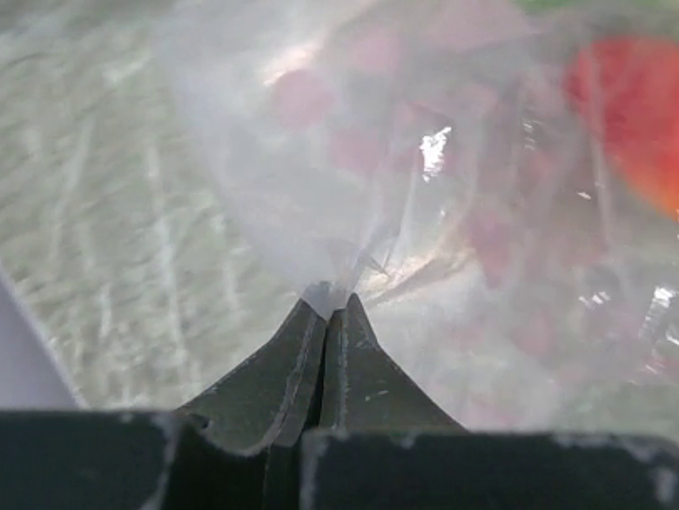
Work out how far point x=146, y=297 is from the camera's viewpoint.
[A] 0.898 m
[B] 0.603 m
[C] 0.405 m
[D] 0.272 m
[C]
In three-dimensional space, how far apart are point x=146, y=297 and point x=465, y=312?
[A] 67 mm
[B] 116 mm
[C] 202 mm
[C]
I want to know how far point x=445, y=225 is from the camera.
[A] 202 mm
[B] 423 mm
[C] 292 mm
[C]
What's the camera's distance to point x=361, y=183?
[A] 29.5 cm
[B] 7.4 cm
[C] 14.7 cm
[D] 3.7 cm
[A]
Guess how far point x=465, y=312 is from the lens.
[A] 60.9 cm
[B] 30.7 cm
[B]
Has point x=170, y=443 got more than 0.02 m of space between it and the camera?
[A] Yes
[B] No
[A]
